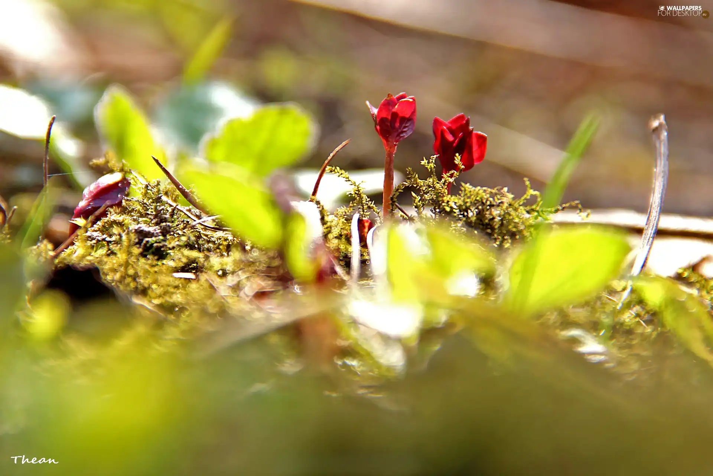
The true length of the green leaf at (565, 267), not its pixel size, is 0.8 inches.
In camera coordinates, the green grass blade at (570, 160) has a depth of 5.6 inches.
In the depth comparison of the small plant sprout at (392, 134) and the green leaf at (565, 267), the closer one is the green leaf.
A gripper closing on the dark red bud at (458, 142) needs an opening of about 0.3 inches.
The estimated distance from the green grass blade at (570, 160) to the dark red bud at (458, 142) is 0.9 inches.
